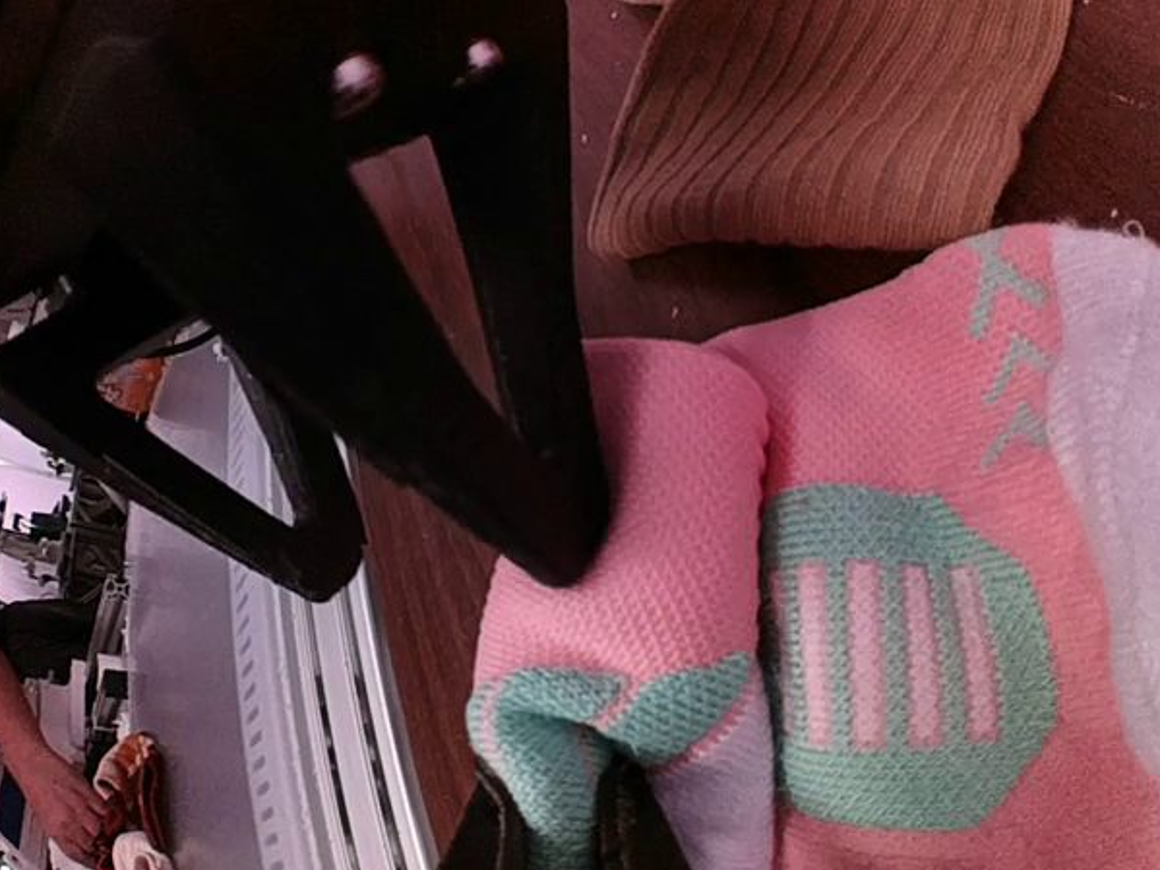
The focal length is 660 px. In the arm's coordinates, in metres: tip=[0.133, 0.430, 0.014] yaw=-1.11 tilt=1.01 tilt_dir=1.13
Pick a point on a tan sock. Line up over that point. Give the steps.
Tan sock: at (837, 124)
Where the gripper would land: (626, 767)
Gap right in the image ≈ 0.053 m
Gap up in the image ≈ 0.099 m
Image right, in the arm's axes = (cos(yaw), sin(yaw)) = (cos(-1.11), sin(-1.11)) = (0.445, -0.896)
Image up, in the arm's axes = (-sin(yaw), cos(yaw)) = (0.896, 0.445)
Move = gap right × image right + gap up × image up = 0.053 × (0.445, -0.896) + 0.099 × (0.896, 0.445) = (0.112, -0.003) m
New position = tip + move = (0.133, 0.430) + (0.112, -0.003) = (0.245, 0.427) m
Distance to move = √(0.112² + (-0.003)²) = 0.112 m
Lined up before the move (within 0.02 m)? 0.112 ≥ 0.02, so no
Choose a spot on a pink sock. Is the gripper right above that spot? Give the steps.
Pink sock: at (856, 551)
Where the gripper would land: (626, 767)
Gap right in the image ≈ 0.045 m
Gap up in the image ≈ 0.031 m
Image right, in the arm's axes = (cos(yaw), sin(yaw)) = (cos(-1.11), sin(-1.11)) = (0.445, -0.896)
Image up, in the arm's axes = (-sin(yaw), cos(yaw)) = (0.896, 0.445)
Move = gap right × image right + gap up × image up = 0.045 × (0.445, -0.896) + 0.031 × (0.896, 0.445) = (0.048, -0.027) m
New position = tip + move = (0.133, 0.430) + (0.048, -0.027) = (0.181, 0.403) m
Distance to move = √(0.048² + (-0.027)²) = 0.055 m
Lined up (within 0.02 m)? 0.055 ≥ 0.02, so no
